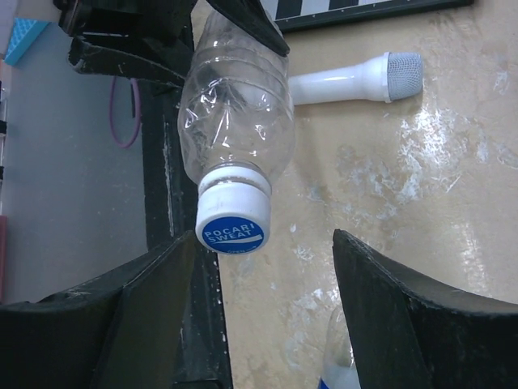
Q: Would the white microphone be on the right or left hand side of a person facing the camera head-on?
A: left
Q: If a horizontal line sweeps up the photo from its bottom edge, which would it touch first, the white microphone or the round white cap at pixel (235, 210)?
A: the round white cap
Q: After spinning the image half a turn, is the white microphone on the right-hand side?
A: no
Q: Using screen coordinates where y increases downward, is the dy needed to move a cursor from the round white cap at pixel (235, 210) to the white microphone negative or positive?
A: negative
Q: Moving straight at a fixed speed, which of the round white cap at pixel (235, 210) or the white microphone would take the camera more seconds to touch?
A: the white microphone
